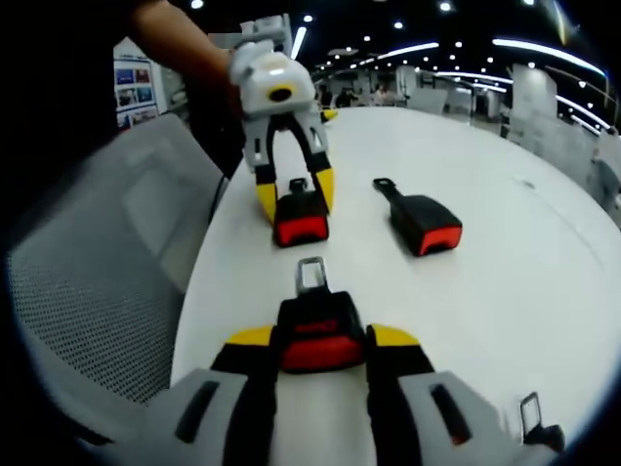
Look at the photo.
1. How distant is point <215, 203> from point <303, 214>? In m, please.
They're about 0.201 m apart.
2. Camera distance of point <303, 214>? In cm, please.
18.7 cm, roughly.
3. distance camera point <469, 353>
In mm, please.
Somewhere near 87 mm.
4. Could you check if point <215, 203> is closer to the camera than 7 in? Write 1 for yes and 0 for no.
0
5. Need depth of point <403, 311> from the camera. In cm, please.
About 12.7 cm from the camera.
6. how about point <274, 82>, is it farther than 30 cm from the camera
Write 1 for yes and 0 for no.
0
